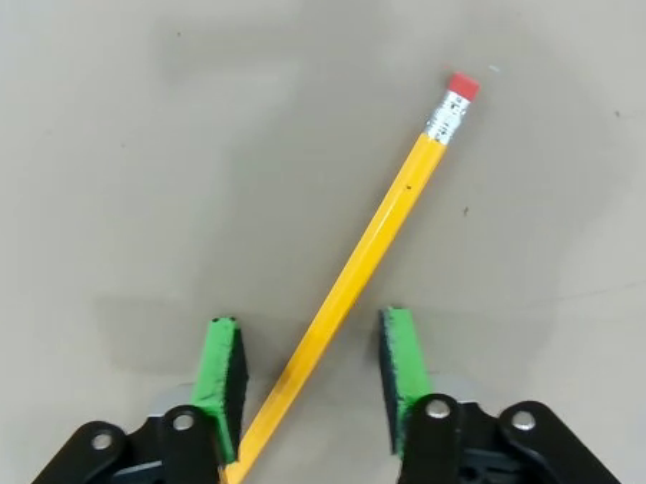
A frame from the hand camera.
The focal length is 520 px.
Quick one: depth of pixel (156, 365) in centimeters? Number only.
15.5
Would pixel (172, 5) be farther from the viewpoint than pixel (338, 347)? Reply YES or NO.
NO
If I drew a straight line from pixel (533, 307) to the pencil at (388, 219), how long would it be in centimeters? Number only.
5.6
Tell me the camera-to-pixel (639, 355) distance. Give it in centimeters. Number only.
16.1
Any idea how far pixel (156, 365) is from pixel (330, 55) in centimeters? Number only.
10.6
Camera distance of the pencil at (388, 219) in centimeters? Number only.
13.4
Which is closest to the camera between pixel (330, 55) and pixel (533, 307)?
pixel (330, 55)
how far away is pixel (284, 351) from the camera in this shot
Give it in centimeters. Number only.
15.4
